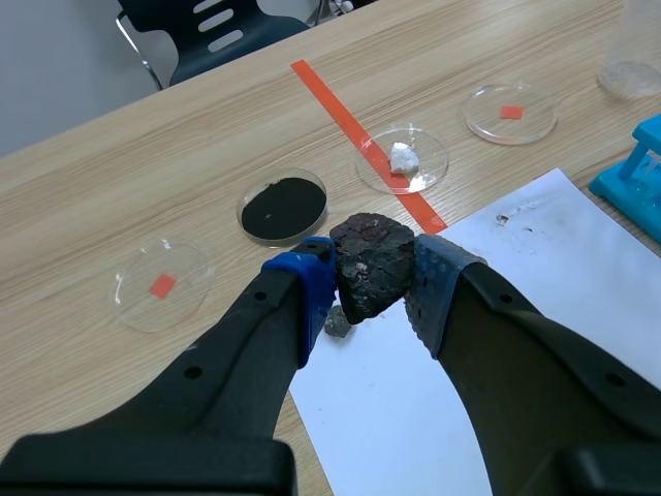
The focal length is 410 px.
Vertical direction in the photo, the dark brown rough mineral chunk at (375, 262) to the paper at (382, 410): down.
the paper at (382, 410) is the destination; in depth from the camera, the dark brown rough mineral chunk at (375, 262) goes farther
